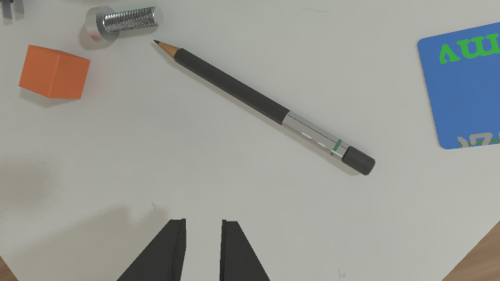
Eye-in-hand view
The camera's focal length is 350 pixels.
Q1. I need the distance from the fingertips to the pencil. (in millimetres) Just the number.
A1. 73

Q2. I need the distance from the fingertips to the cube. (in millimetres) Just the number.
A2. 142

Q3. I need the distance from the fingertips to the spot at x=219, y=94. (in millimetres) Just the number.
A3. 86

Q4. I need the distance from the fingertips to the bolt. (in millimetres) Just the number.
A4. 139

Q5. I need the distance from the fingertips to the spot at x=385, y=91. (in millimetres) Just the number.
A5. 111

